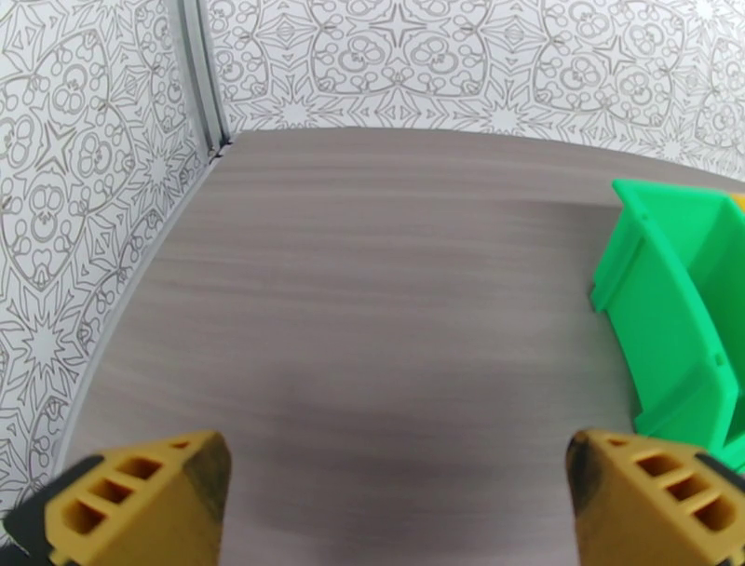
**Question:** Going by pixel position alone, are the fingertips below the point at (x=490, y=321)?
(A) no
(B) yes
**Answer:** B

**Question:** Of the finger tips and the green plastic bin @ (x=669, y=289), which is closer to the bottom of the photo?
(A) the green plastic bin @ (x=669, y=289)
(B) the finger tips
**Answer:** B

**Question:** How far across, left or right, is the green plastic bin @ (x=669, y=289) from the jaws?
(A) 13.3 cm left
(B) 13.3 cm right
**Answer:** B

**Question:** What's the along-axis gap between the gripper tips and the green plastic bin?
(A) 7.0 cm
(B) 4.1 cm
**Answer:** A

